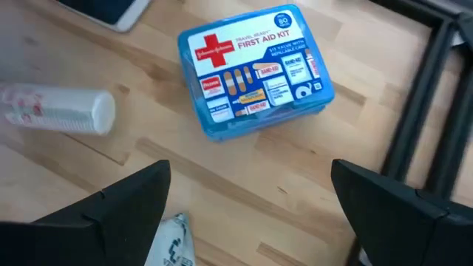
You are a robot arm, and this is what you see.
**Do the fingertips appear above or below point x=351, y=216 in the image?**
above

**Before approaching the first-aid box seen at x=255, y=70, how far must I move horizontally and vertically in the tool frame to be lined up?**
right: 0.011 meters / up: 0.025 meters

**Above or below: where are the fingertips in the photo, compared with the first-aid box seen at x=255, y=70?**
below

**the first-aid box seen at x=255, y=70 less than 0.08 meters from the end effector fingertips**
no

